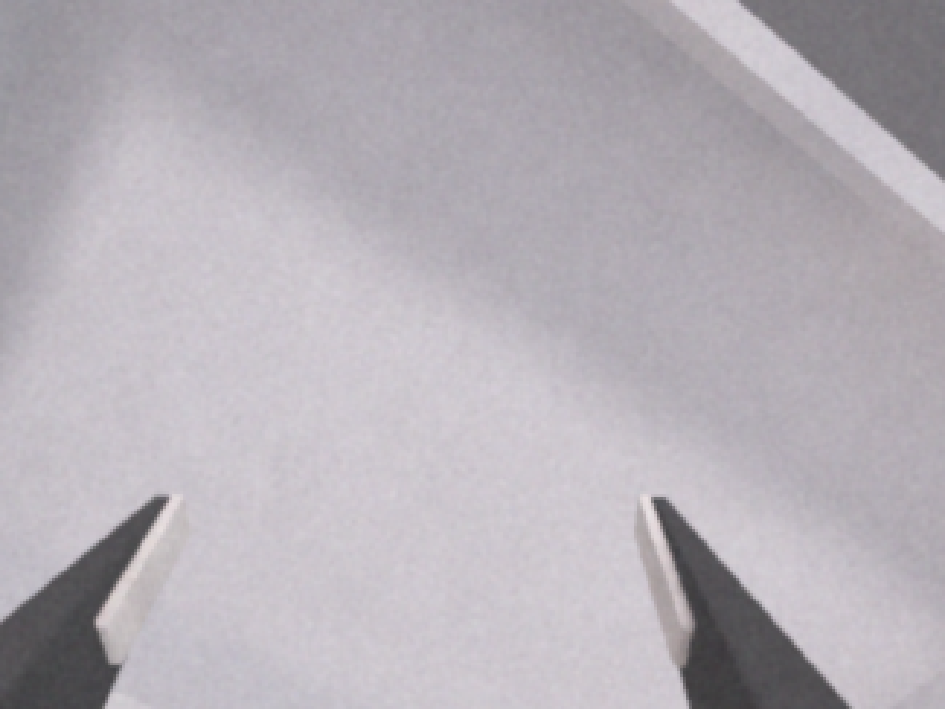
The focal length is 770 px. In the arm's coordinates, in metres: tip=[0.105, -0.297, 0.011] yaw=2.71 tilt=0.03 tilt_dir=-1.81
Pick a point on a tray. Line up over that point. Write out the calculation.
Tray: at (440, 399)
Going straight down, the gripper lands at: (433, 356)
Error right in the picture ~ 0.002 m
Error up in the picture ~ -0.011 m
Picture right, in the arm's axes = (cos(yaw), sin(yaw)) = (cos(2.71), sin(2.71)) = (-0.908, 0.418)
Picture up, in the arm's axes = (-sin(yaw), cos(yaw)) = (-0.418, -0.908)
Move = error right * picture right + error up * picture up = 0.002 * (-0.908, 0.418) + (-0.011) * (-0.418, -0.908) = (0.003, 0.011) m
Target = tip + move = (0.105, -0.297) + (0.003, 0.011) = (0.108, -0.286) m
Length of the move = sqrt(0.003**2 + 0.011**2) = 0.011 m
Already lined up (within 0.02 m)? 0.011 < 0.02, so yes
